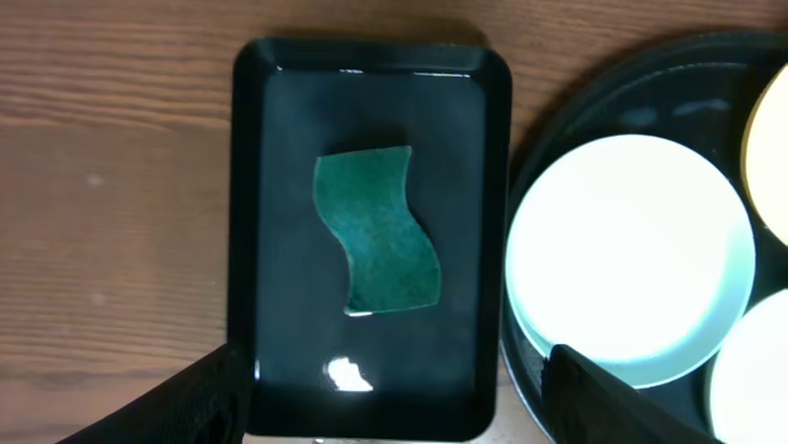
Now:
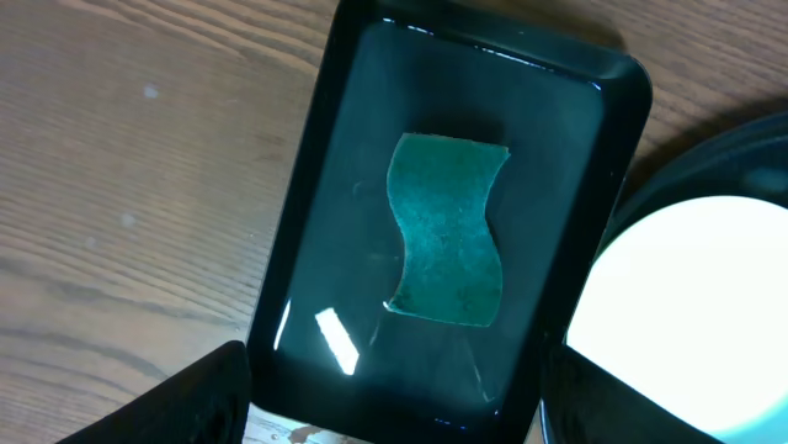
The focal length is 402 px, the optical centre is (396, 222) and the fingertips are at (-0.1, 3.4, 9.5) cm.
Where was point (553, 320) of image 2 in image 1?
[492, 281]
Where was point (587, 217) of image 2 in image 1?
[496, 187]
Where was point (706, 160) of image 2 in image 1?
[582, 114]
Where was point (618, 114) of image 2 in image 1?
[495, 95]
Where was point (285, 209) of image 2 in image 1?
[230, 249]
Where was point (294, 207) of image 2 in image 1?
[241, 246]
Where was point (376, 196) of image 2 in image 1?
[311, 218]
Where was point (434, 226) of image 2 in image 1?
[364, 229]
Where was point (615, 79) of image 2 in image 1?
[480, 69]
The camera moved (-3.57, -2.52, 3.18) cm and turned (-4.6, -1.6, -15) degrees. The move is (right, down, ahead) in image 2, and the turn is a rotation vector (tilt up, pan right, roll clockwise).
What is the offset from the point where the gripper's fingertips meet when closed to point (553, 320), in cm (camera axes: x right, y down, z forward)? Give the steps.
In image 1: (492, 281)
Lens distortion: small
Without the rotation = (492, 281) rotated by (4.6, 1.6, 15) degrees = (488, 273)
Parallax in x = 488 − 553 = -65 px
Pixels from centre = 488 − 396 = 92 px
Depth = (focal length × move right − pixels from centre × move ahead) / parallax = (402 × (-3.57) − 92 × 3.18) / (-65) = (-1435.14 − 292.56) / (-65) = -1727.7 / (-65) = 26.6 cm
Right of the camera = (x − centre x) × depth / focal length = (553 − 396) × 26.6 / 402 = 10.4 cm
Down from the camera = (y − centre y) × depth / focal length = (320 − 222) × 26.6 / 402 = 6.5 cm
From the fingertips = (right, down, depth) − fingertips = (10.4, 6.5, 26.6) − (-0.1, 3.4, 9.5) = (10.5, 3.1, 17.1) cm
Between the fingers? no
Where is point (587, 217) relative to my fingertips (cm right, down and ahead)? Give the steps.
In image 1: (496, 187)
Lens distortion: small
Without the rotation = (496, 187) rotated by (4.6, 1.6, 15) degrees = (519, 183)
Parallax in x = 519 − 587 = -68 px
Pixels from centre = 519 − 396 = 123 px
Depth = (focal length × move right − pixels from centre × move ahead) / parallax = (402 × (-3.57) − 123 × 3.18) / (-68) = (-1435.14 − 391.14) / (-68) = -1826.28 / (-68) = 26.9 cm
Right of the camera = (x − centre x) × depth / focal length = (587 − 396) × 26.9 / 402 = 12.8 cm
Down from the camera = (y − centre y) × depth / focal length = (217 − 222) × 26.9 / 402 = -0.3 cm
From the fingertips = (right, down, depth) − fingertips = (12.8, -0.3, 26.9) − (-0.1, 3.4, 9.5) = (12.9, -3.7, 17.4) cm
Between the fingers? no
